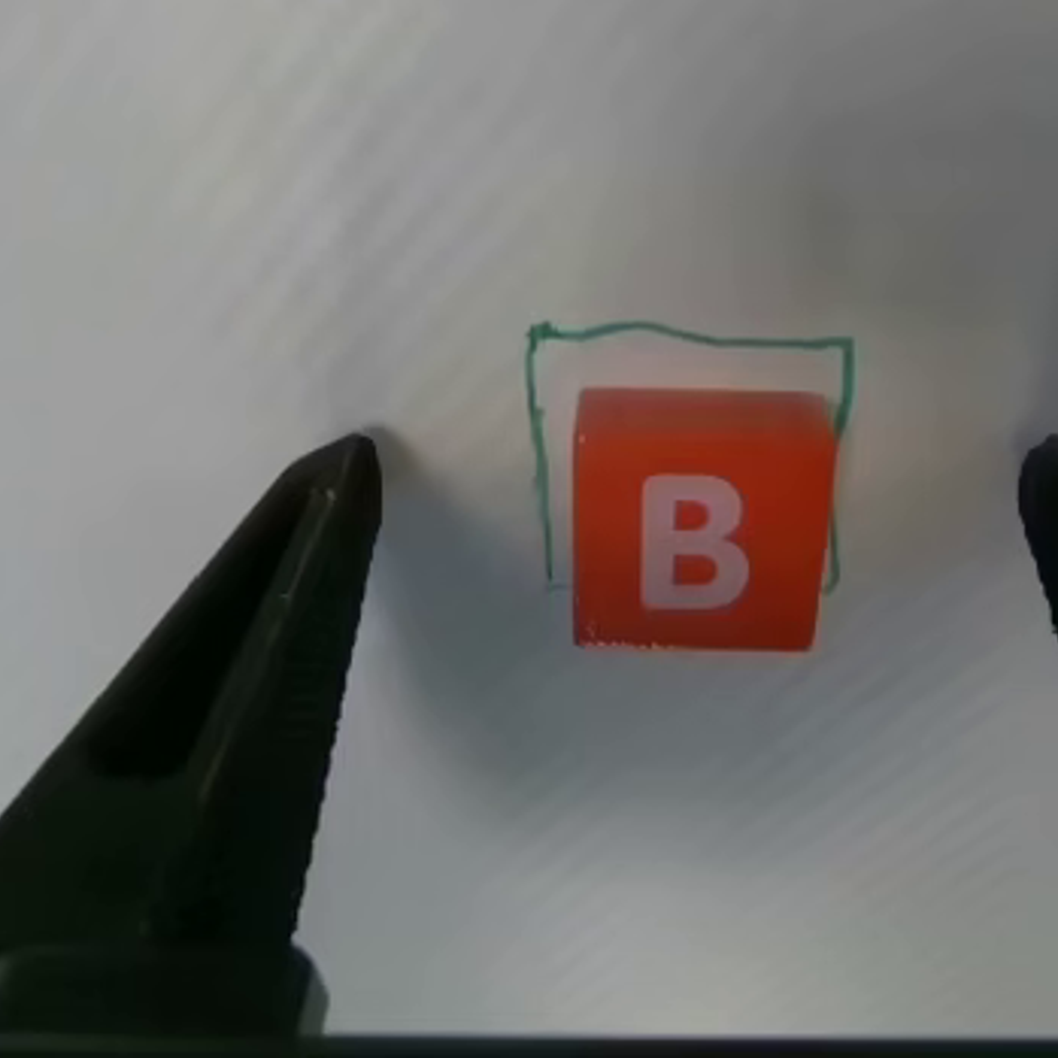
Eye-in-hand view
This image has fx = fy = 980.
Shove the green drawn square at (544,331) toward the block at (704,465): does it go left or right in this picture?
right
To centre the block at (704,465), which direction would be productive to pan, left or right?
right
